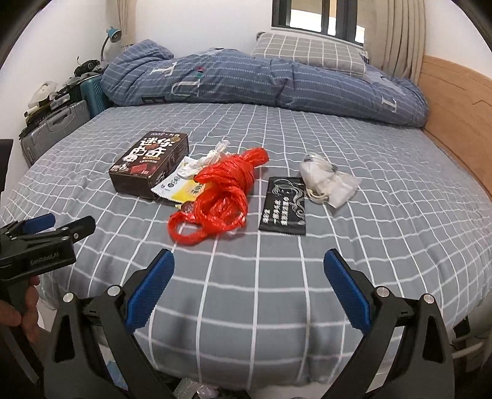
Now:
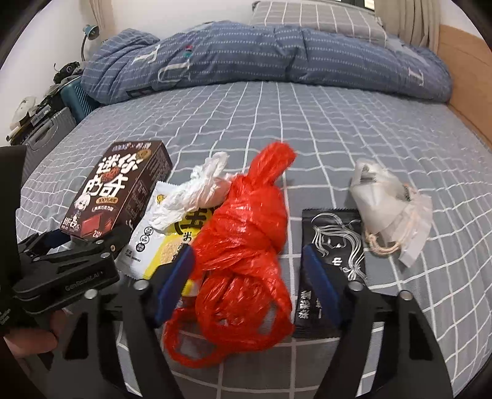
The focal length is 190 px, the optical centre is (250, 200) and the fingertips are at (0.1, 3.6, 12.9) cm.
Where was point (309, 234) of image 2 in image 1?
[271, 187]
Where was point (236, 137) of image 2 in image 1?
[233, 140]
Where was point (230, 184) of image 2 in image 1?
[228, 157]
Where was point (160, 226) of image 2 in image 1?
[184, 175]
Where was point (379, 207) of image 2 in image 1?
[313, 173]
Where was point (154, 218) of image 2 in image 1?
[181, 171]
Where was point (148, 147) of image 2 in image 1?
[178, 136]
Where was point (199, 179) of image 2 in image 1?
[214, 150]
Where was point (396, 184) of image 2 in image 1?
[327, 163]
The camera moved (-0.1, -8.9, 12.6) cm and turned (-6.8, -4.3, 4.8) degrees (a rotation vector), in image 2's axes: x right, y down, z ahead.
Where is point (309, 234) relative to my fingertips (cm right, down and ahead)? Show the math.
Match in image 1: (271, 187)
Lens distortion: small
Corrected for the turn = (271, 187) rotated by (6.8, 4.3, -4.8) degrees = (284, 161)
Disparity in y = 161 - 234 = -73 px
Pixels from centre = 161 - 200 = -39 px
Depth = (focal length * move down - pixels from centre * move ahead) / disparity = (190 * (-8.9) - (-39) * 12.6) / (-73) = (-1691 - (-491.4)) / (-73) = -1199.6 / (-73) = 16.4 cm
Right of the camera ~ 5.4 cm
Down from the camera ~ 3.1 cm
Offset = (right, down, depth) - fingertips = (5.4, 3.1, 16.4) - (0.1, 3.6, 12.9) = (5.3, -0.5, 3.5) cm
Between the fingers? no
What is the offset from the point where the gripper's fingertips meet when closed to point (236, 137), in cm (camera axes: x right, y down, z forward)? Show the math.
Match in image 1: (233, 140)
Lens distortion: small
Corrected for the turn = (233, 140) rotated by (6.8, 4.3, -4.8) degrees = (241, 116)
Disparity in y = 116 - 137 = -21 px
Pixels from centre = 116 - 200 = -84 px
Depth = (focal length * move down - pixels from centre * move ahead) / disparity = (190 * (-8.9) - (-84) * 12.6) / (-21) = (-1691 - (-1058.4)) / (-21) = -632.6 / (-21) = 30.1 cm
Right of the camera ~ -2.2 cm
Down from the camera ~ -10.4 cm
Offset = (right, down, depth) - fingertips = (-2.2, -10.4, 30.1) - (0.1, 3.6, 12.9) = (-2.3, -14.0, 17.2) cm
Between the fingers? no
